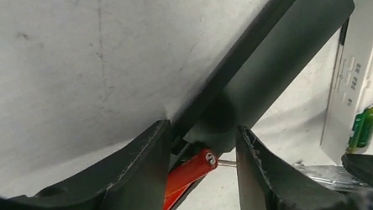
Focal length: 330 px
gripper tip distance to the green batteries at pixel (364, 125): 12 centimeters
